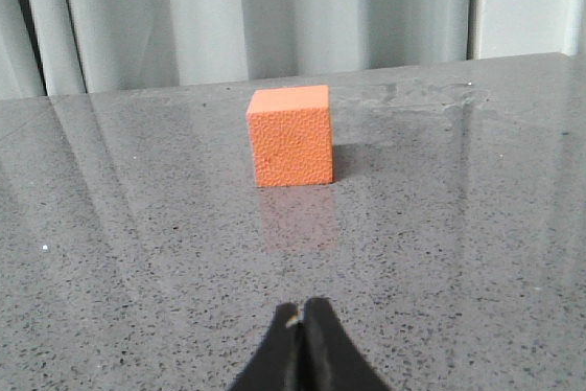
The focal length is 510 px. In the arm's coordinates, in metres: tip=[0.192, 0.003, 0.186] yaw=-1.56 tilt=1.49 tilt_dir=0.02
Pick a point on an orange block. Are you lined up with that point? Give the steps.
Orange block: at (288, 117)
Where the gripper would land if lowered straight down: below the picture
Error right in the picture ~ -0.015 m
Error up in the picture ~ 0.264 m
Picture right, in the arm's axes = (cos(yaw), sin(yaw)) = (cos(-1.56), sin(-1.56)) = (0.011, -1.000)
Picture up, in the arm's axes = (-sin(yaw), cos(yaw)) = (1.000, 0.011)
Move = error right * picture right + error up * picture up = -0.015 * (0.011, -1.000) + 0.264 * (1.000, 0.011) = (0.264, 0.018) m
Goal = tip + move = (0.192, 0.003) + (0.264, 0.018) = (0.456, 0.021) m
Length of the move = sqrt(0.264**2 + 0.018**2) = 0.265 m
Lined up (within 0.02 m)? 0.265 >= 0.02, so no
